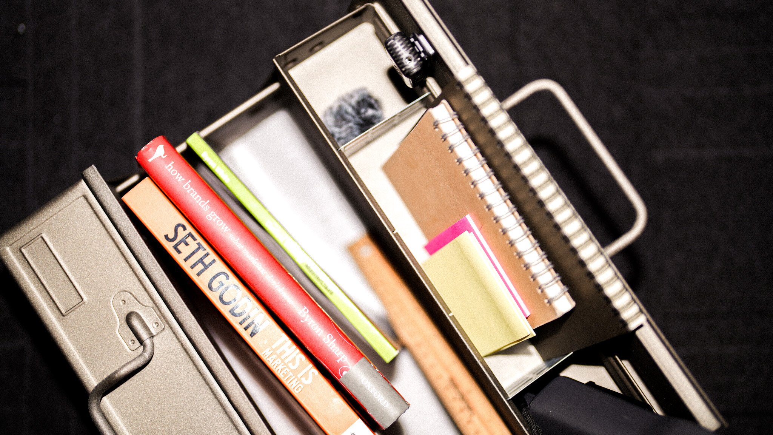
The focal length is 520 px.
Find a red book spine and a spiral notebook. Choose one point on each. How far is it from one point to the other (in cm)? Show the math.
Red book spine: pixel (269, 280), depth ≈ 30.5 cm
Spiral notebook: pixel (478, 194), depth ≈ 31.1 cm
Gap across the image ≈ 13.3 cm
Depth gap = 31.1 − 30.5 = 0.6 cm
Distance = √(gap across the image² + depth gap²) = √(13.3² + 0.6²) = 13.3 cm
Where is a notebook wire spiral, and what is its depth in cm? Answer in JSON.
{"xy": [500, 207], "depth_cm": 30.8}
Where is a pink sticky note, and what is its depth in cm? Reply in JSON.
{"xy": [478, 236], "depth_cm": 32.1}
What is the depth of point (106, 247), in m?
0.30
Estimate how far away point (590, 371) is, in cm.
35.8
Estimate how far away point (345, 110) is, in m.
0.39
